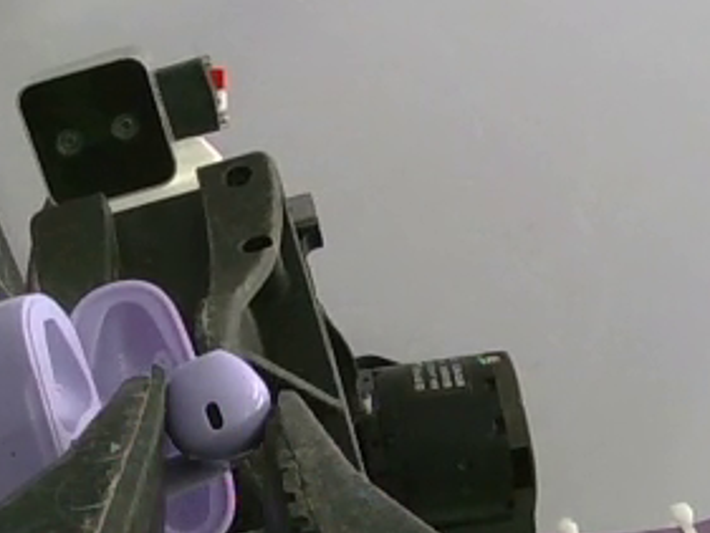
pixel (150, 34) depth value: 639 mm.
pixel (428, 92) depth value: 638 mm.
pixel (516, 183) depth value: 645 mm.
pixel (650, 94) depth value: 634 mm.
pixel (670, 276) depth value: 650 mm.
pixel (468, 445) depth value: 322 mm.
